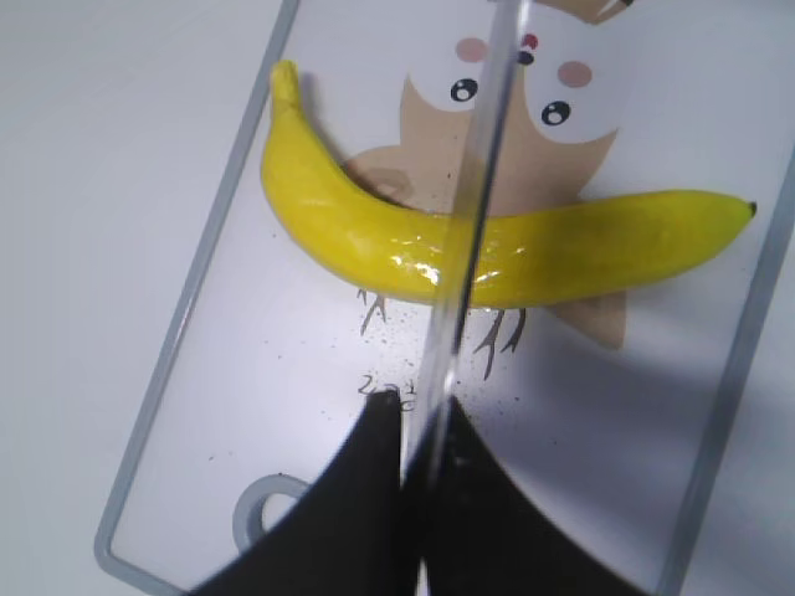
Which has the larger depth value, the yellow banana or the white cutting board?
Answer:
The white cutting board
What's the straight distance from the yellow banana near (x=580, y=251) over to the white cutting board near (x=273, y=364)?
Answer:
Roughly 134 mm
